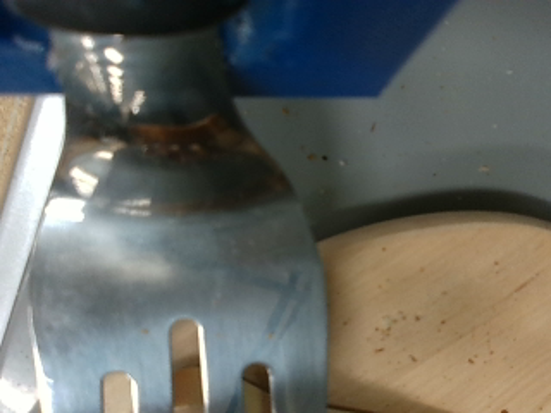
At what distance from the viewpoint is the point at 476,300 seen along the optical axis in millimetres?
117

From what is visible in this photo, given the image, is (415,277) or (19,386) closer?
(415,277)

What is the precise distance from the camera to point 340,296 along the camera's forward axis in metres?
0.11

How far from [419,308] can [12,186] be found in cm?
9.5

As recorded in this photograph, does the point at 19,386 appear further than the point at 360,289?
Yes

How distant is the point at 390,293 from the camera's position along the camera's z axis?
0.374 feet

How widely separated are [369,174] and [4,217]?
0.09m

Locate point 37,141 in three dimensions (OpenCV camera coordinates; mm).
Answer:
(-54, -14, 117)

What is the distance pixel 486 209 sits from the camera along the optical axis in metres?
0.13

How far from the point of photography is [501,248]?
113 mm

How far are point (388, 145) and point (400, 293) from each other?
3.4cm

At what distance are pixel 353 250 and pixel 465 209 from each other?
3.6 cm

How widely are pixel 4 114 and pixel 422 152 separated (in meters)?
0.09

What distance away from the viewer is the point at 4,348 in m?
0.13

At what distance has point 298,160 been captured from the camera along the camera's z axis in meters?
0.12

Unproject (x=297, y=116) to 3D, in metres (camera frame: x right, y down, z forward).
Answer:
(0.003, -0.020, 0.119)

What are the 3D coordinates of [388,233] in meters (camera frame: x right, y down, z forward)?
(0.022, 0.006, 0.111)

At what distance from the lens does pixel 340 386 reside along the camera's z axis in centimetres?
12.0

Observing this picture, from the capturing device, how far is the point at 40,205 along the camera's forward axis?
0.12 m
